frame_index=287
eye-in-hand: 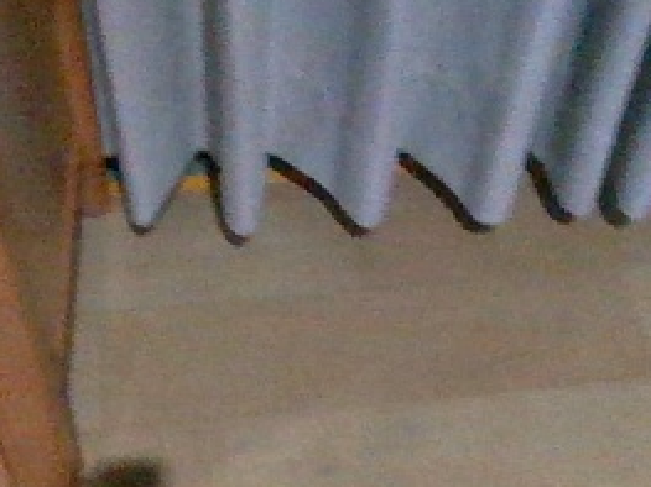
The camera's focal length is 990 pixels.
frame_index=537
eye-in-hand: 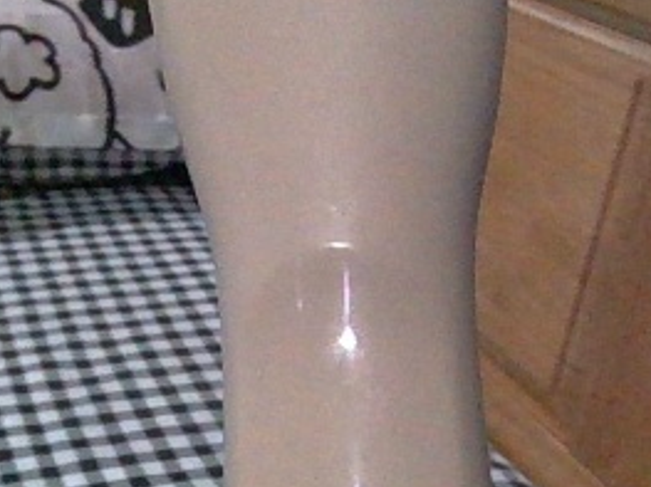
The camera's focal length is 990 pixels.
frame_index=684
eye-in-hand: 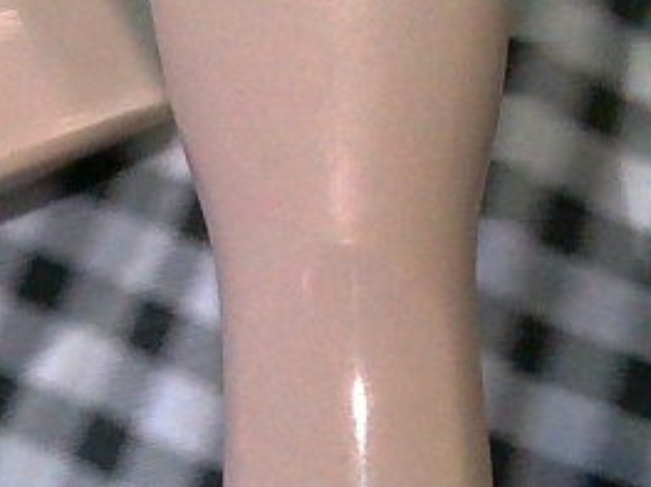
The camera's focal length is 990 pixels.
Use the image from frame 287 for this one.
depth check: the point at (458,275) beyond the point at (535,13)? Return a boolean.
true
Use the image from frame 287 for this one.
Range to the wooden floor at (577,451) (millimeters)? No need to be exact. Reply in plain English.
Maybe 809 mm.
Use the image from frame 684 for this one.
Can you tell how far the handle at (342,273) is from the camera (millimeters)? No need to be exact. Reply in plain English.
Depth: 83 mm.
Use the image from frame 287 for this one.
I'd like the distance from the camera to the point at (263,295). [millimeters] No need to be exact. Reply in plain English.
Approximately 900 mm.
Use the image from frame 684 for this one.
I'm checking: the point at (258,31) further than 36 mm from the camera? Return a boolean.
true
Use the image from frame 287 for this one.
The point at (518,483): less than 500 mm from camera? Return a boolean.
false
